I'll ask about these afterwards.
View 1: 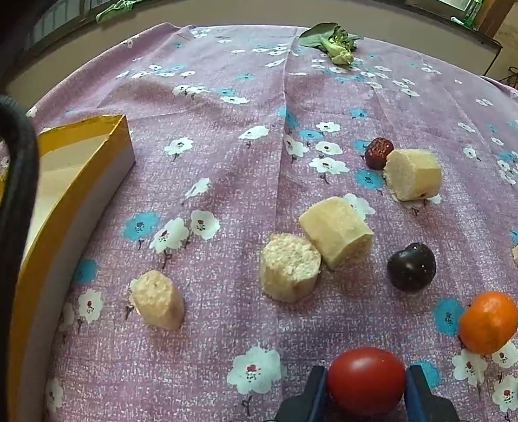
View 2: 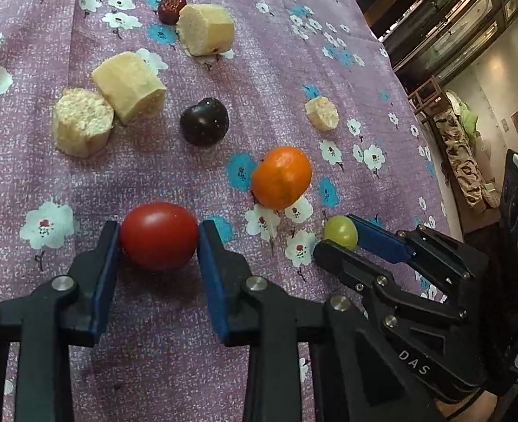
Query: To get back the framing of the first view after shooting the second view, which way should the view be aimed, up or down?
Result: up
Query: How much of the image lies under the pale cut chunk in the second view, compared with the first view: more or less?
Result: more
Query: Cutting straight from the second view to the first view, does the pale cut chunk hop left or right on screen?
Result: right
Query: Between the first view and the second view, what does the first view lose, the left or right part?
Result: right
